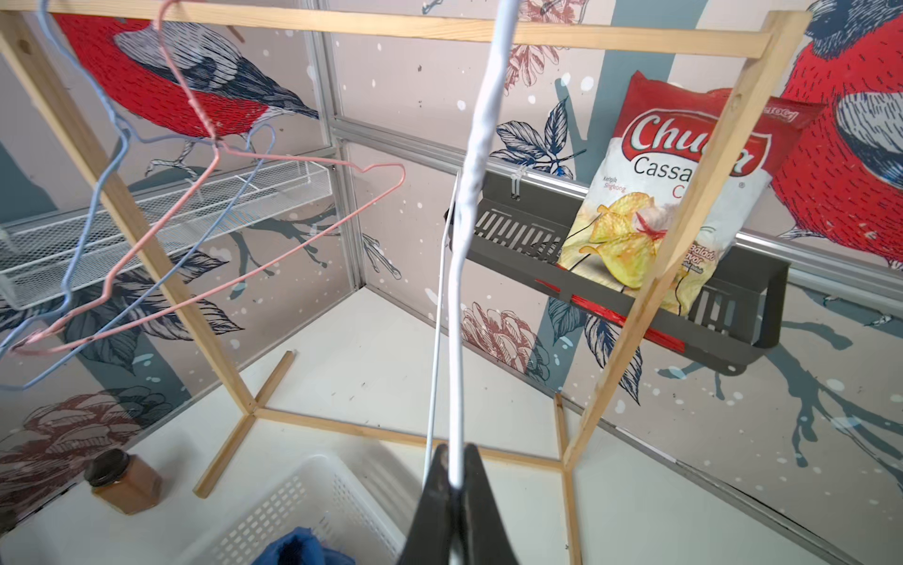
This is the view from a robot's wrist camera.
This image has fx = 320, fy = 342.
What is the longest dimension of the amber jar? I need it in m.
0.108 m
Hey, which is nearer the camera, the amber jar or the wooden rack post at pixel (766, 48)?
the wooden rack post
